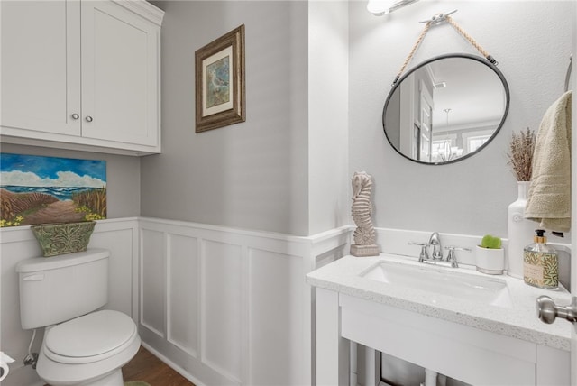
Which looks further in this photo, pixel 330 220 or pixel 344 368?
pixel 330 220

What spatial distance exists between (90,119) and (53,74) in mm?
250

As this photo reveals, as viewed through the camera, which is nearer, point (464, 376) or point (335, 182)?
point (464, 376)

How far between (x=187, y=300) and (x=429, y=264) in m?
1.38

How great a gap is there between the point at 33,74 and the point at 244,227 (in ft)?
4.15

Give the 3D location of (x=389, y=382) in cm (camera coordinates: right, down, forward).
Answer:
(50, 94, 130)

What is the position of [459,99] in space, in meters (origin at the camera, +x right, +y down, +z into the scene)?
(0.73, -0.40, 1.13)

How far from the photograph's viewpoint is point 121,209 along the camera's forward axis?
1943 millimetres

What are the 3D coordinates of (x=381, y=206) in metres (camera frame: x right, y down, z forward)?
(0.47, 0.07, 1.31)

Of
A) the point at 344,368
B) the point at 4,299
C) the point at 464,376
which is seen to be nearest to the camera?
the point at 464,376

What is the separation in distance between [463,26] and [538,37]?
263 mm

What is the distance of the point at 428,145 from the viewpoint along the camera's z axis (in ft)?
3.90

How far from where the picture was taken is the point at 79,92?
143 centimetres

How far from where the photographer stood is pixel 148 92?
1751 mm

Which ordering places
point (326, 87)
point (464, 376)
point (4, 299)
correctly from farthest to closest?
1. point (4, 299)
2. point (326, 87)
3. point (464, 376)

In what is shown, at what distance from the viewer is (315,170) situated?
3.83ft

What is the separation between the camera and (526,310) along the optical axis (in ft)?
2.35

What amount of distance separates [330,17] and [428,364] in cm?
145

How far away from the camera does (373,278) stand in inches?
43.9

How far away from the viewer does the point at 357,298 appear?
890 mm

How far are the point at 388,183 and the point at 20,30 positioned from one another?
6.22 feet

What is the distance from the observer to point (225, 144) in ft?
4.72

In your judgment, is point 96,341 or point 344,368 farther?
point 96,341
